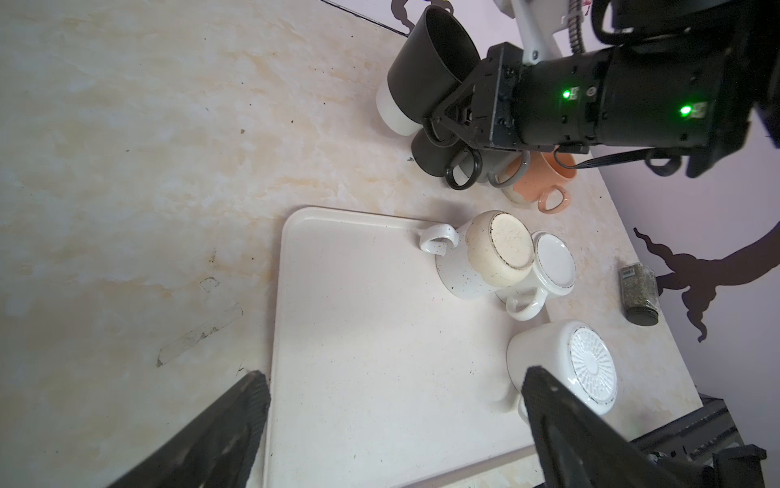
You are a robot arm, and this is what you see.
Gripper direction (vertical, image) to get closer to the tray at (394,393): down.
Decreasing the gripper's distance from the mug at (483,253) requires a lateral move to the right.
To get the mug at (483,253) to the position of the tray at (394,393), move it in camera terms 9.8 cm to the left, 13.7 cm down and 1.4 cm back.
